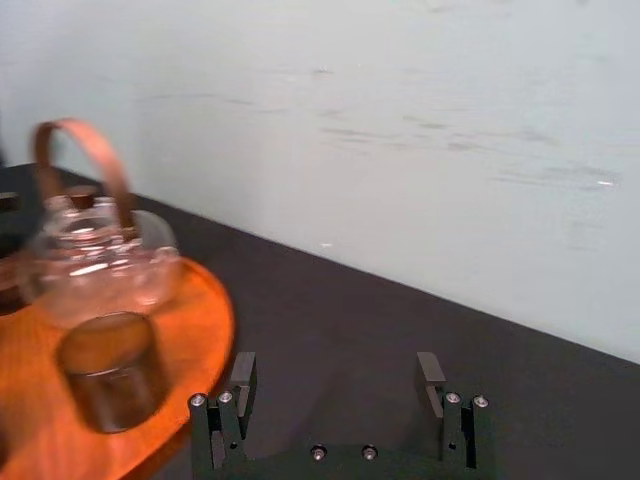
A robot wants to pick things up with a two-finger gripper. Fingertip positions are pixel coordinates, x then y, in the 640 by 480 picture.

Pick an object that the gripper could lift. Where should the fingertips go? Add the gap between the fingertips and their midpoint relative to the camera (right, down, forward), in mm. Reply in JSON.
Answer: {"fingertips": [[47, 396], [175, 348]], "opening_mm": 87, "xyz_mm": [-153, 93, 290]}

